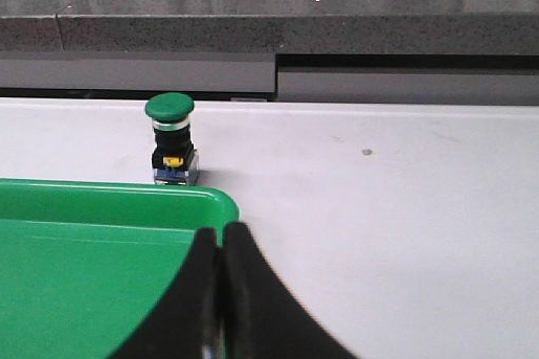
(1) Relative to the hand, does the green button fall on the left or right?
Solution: left
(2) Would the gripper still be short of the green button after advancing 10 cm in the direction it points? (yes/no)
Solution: yes
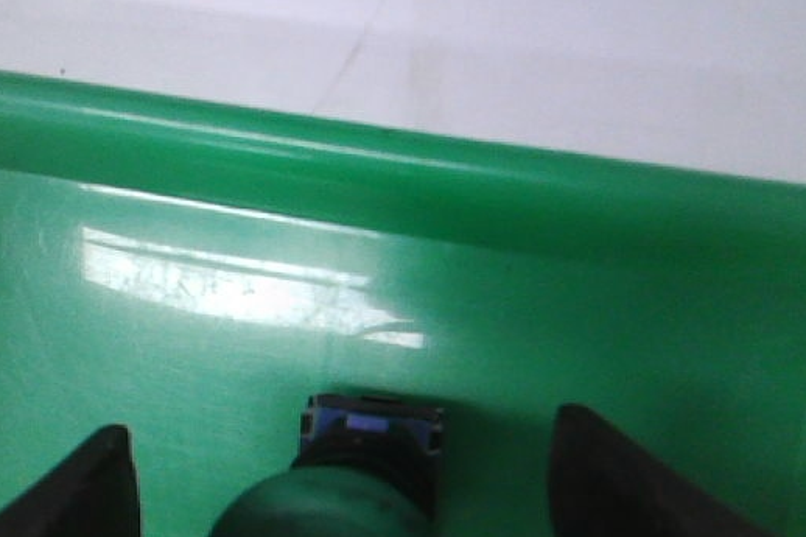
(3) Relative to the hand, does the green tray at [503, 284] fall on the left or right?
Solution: right
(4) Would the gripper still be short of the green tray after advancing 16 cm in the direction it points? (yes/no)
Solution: no
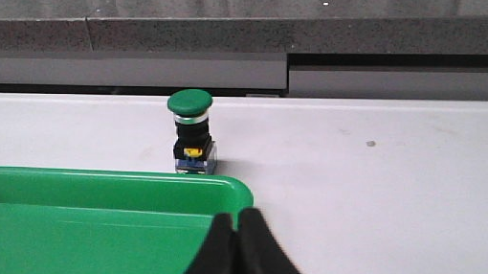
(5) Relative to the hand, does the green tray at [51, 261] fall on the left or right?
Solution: left
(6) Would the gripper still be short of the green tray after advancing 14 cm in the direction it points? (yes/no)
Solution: yes
